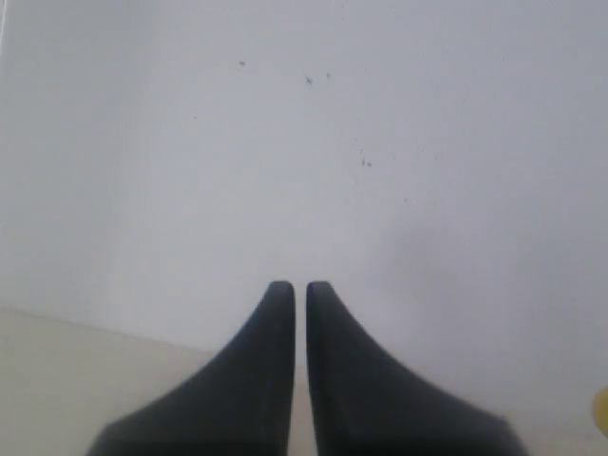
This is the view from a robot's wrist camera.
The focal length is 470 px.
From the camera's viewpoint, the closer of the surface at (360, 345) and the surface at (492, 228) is the surface at (360, 345).
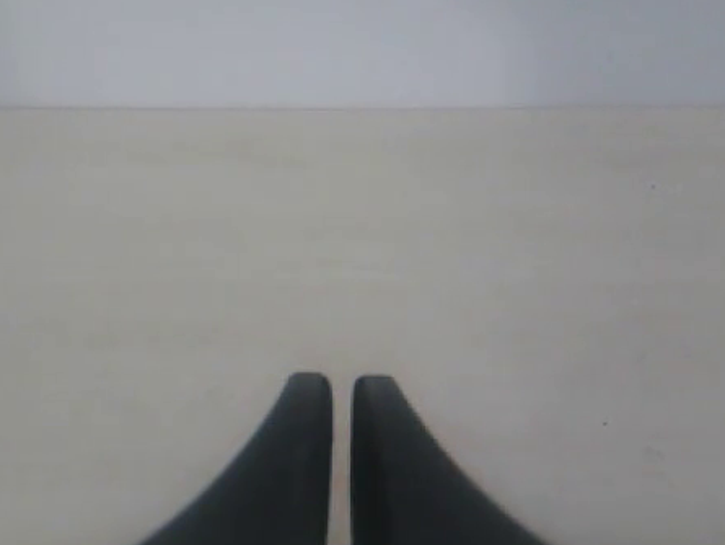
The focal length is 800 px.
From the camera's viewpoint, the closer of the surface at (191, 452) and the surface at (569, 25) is the surface at (191, 452).
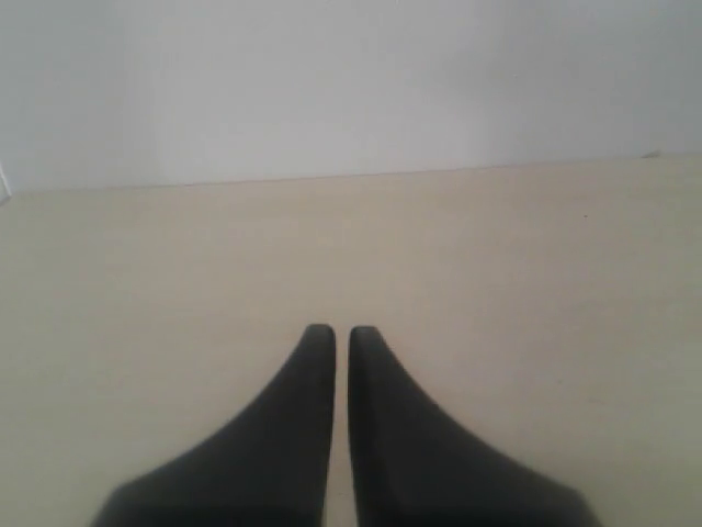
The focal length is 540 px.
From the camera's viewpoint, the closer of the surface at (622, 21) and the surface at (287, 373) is the surface at (287, 373).
